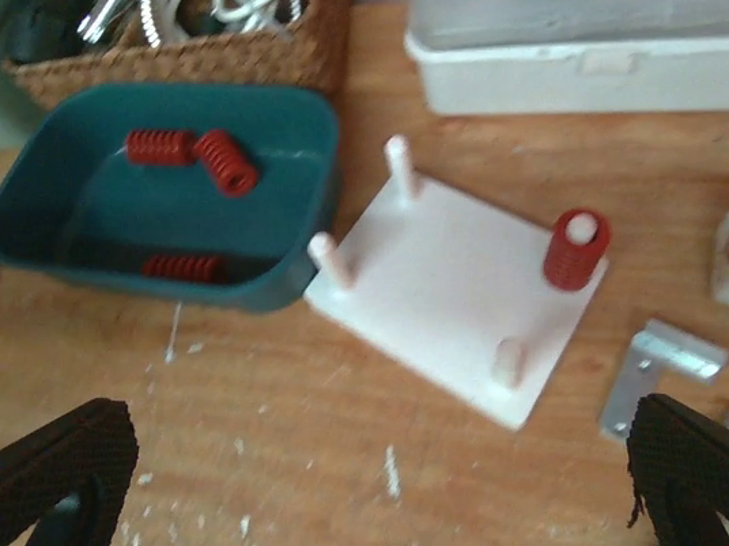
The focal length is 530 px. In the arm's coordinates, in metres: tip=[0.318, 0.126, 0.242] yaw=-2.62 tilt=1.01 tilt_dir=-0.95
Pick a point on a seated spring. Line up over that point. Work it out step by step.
Seated spring: at (574, 251)
Going straight down, the gripper lands at: (448, 508)
Offset right in the image ≈ 0.079 m
Offset up in the image ≈ 0.121 m
Image right, in the arm's axes = (cos(yaw), sin(yaw)) = (cos(-2.62), sin(-2.62)) = (-0.867, -0.498)
Image up, in the arm's axes = (-sin(yaw), cos(yaw)) = (0.498, -0.867)
Move = offset right × image right + offset up × image up = 0.079 × (-0.867, -0.498) + 0.121 × (0.498, -0.867) = (-0.008, -0.144) m
Goal = tip + move = (0.318, 0.126) + (-0.008, -0.144) = (0.310, -0.018) m
Distance to move = √((-0.008)² + (-0.144)²) = 0.144 m
Lined up before the move (within 0.02 m)? 0.144 ≥ 0.02, so no
